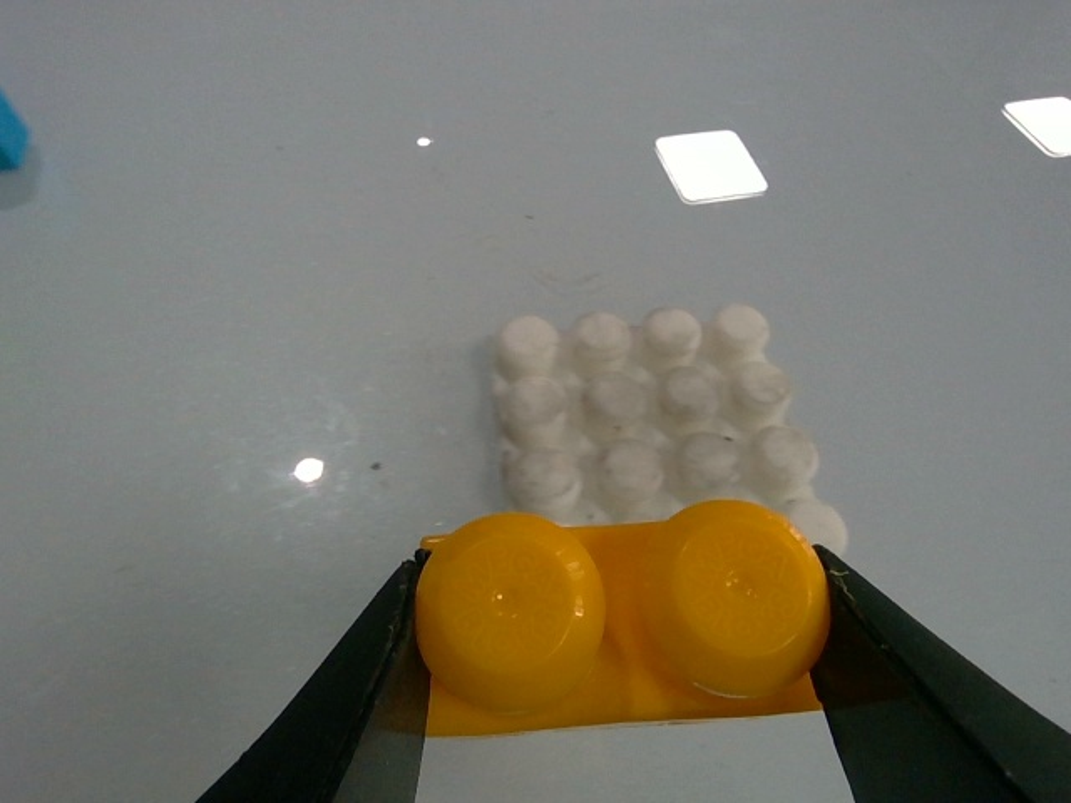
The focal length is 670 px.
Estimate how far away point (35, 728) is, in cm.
21.8
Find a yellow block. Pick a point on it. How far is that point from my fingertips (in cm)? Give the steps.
Where the fingertips would meet: pixel (594, 551), depth ≈ 10.2 cm
Yellow block: pixel (693, 614), depth ≈ 8.8 cm
Forward = object depth - fingertip depth = 8.8 - 10.2 = -1.4 cm
Right of the fingertips ≈ 1.2 cm
Down from the fingertips ≈ 0.6 cm
Total distance = sqrt(forward^2 + right^2 + down^2) = sqrt((-1.4)^2 + 1.2^2 + 0.6^2) = 1.9 cm
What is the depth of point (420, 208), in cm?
35.9
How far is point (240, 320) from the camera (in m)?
0.311
